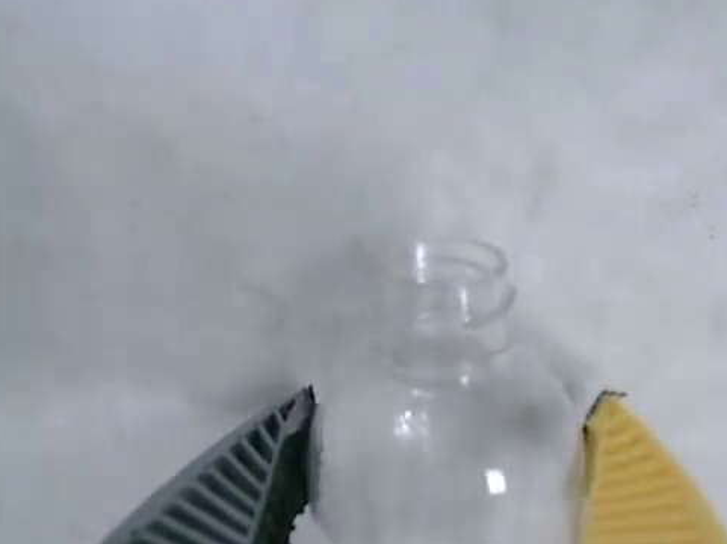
Estimate the distance between the camera and pixel column 561, row 342.
Answer: approx. 12.0 centimeters
More than 6 centimeters between the camera and pixel column 312, row 290? (Y/N)
Answer: Y
What's the range from the camera to pixel column 163, row 299?
Answer: approx. 11.8 centimeters
Find the distance between pixel column 488, row 289 and the camera.
Answer: approx. 11.4 centimeters
what is distance of pixel column 563, row 195 to the camera
Answer: approx. 11.1 centimeters
Can you tell if pixel column 692, row 91 is more than 20 centimeters away from the camera? (Y/N)
Answer: N
